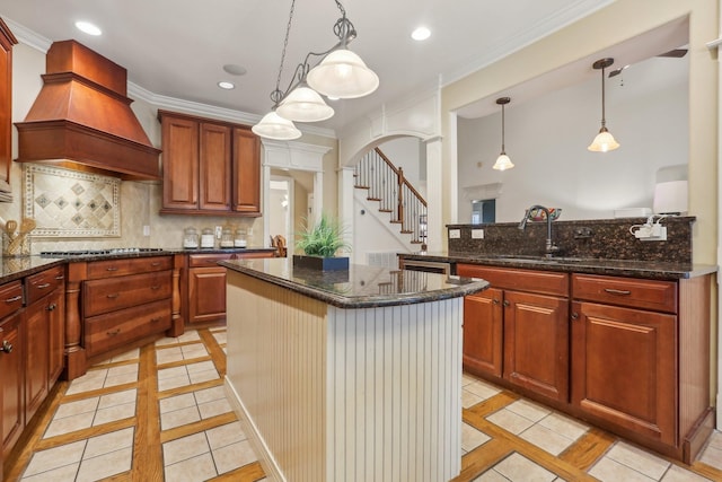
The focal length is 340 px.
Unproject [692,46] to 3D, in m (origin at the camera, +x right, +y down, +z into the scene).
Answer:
(1.97, -1.15, 2.01)

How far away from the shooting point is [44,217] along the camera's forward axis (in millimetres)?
3029

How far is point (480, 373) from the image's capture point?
2543mm

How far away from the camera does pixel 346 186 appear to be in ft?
17.9

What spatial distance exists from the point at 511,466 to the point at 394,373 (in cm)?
94

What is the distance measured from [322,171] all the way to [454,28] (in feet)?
9.70

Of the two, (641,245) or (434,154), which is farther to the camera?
(434,154)

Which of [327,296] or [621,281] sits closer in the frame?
[327,296]

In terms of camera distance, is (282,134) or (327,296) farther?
(282,134)

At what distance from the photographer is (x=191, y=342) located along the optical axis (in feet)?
11.3

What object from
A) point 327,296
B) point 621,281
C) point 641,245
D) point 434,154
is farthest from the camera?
point 434,154

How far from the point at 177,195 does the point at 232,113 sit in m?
1.45

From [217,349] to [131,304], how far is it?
86cm

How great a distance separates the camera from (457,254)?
313 centimetres

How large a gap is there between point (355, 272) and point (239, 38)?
8.33 ft

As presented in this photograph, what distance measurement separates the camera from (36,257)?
2.60 m

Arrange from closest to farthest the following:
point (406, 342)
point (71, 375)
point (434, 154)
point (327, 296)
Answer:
point (327, 296) < point (406, 342) < point (71, 375) < point (434, 154)

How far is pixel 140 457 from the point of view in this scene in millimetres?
1673

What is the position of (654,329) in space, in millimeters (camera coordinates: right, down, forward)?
(1427, 427, 1645)

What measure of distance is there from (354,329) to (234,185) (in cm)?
369

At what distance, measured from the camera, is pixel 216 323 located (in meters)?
4.04

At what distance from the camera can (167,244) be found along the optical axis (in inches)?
165

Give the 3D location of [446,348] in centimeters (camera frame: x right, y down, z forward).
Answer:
(34, 43, 137)
